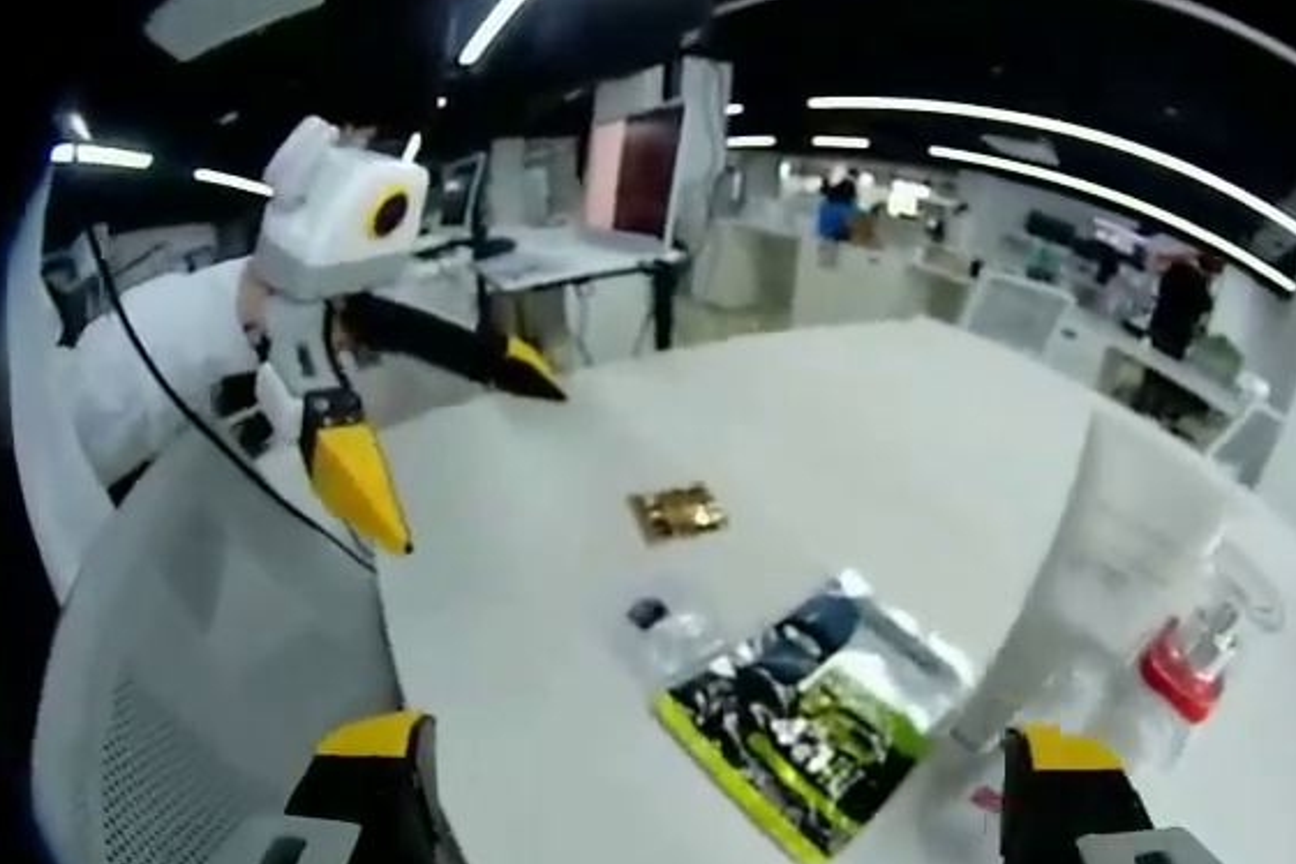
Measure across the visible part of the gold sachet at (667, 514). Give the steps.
True span ≈ 6.3 cm
Edge pixels: (639, 520), (719, 504)
Span in pixels = √((719 − 639)² + (520 − 504)²) = 82 px
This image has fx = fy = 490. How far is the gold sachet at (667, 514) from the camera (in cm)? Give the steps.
Distance from the camera = focal length × true span / span in pixels = 490 × 6.3 / 82 = 37.6 cm
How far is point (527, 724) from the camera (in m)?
0.22
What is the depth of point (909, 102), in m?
3.04
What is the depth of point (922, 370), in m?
0.71
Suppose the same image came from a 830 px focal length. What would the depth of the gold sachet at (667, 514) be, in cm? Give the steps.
Distance from the camera = focal length × true span / span in pixels = 830 × 6.3 / 82 = 63.8 cm
